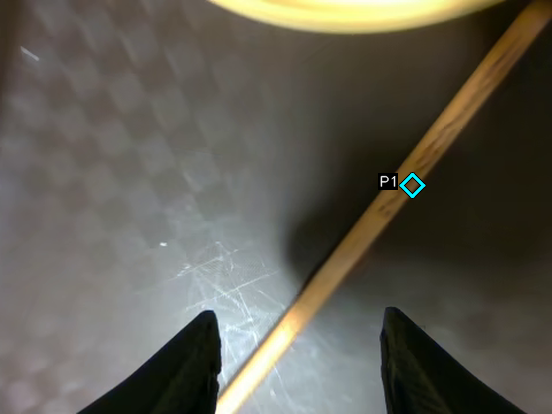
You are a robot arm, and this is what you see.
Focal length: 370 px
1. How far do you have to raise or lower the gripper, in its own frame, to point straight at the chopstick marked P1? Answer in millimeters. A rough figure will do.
Up by 28 mm.
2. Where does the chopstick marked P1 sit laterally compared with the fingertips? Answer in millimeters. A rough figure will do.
Right by 37 mm.
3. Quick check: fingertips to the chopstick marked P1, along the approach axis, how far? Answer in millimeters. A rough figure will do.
37 mm.
